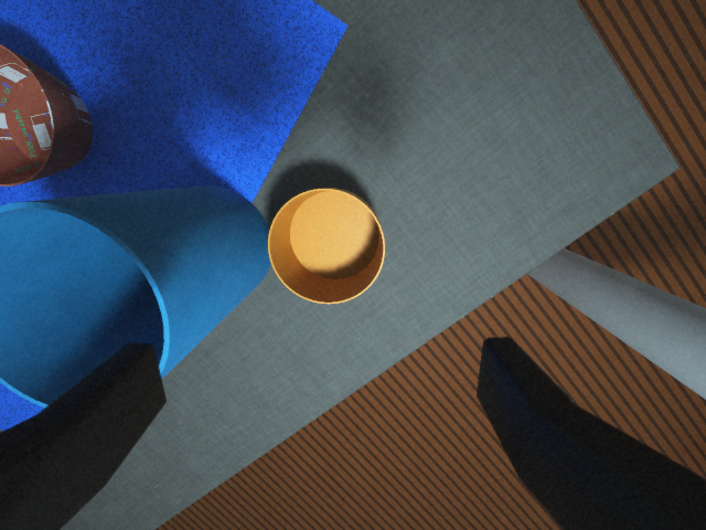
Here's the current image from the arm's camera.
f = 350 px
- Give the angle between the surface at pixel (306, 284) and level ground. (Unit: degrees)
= 87
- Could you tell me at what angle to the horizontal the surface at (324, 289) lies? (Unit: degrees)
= 86
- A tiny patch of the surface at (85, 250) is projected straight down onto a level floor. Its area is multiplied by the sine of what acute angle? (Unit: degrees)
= 0
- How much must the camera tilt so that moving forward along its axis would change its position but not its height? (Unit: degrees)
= 74
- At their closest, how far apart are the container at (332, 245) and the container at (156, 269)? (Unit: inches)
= 0.5
